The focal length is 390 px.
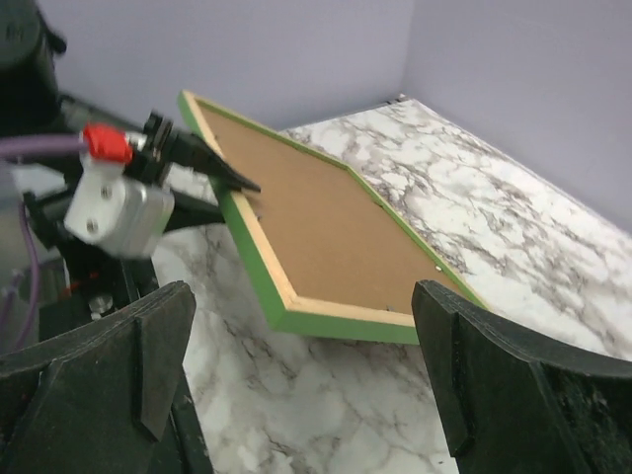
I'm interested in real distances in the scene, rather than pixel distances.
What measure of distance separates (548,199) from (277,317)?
0.652 meters

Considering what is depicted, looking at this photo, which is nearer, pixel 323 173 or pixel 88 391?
pixel 88 391

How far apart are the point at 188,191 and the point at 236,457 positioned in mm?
469

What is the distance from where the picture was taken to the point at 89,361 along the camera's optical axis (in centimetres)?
8.1

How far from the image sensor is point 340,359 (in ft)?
1.564

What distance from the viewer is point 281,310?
0.784ft

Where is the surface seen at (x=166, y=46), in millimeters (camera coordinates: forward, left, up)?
(701, 278, 351)

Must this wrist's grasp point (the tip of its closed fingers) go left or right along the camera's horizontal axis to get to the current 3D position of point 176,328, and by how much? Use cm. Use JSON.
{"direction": "left", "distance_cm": 4.1}

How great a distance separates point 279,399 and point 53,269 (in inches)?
15.87

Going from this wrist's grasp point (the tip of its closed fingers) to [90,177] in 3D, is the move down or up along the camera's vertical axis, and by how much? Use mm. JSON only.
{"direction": "up", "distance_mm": 53}

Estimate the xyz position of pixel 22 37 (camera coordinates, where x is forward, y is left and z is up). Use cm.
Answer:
(18.8, 14.6, 9.9)

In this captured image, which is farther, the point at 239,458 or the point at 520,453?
the point at 239,458

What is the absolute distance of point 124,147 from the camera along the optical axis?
19.3 cm

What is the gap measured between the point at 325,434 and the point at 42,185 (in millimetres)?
661

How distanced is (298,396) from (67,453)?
1.298ft

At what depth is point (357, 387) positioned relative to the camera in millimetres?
451

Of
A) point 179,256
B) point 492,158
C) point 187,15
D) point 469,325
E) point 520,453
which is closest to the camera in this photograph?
point 520,453

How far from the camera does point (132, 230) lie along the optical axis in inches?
8.09

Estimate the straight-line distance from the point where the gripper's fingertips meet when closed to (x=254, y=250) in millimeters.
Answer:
140

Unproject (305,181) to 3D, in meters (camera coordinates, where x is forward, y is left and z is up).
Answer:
(0.514, 0.017, 0.077)

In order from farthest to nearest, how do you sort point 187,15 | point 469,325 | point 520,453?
1. point 187,15
2. point 469,325
3. point 520,453

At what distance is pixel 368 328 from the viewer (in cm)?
28.4

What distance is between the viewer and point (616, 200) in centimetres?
65.0

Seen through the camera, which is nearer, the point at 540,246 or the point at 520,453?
the point at 520,453

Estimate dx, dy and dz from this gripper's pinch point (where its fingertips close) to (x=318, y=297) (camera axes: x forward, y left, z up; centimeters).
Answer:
(12.8, -0.6, -2.2)

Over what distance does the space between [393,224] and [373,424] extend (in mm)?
282

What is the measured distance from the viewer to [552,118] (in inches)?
27.61
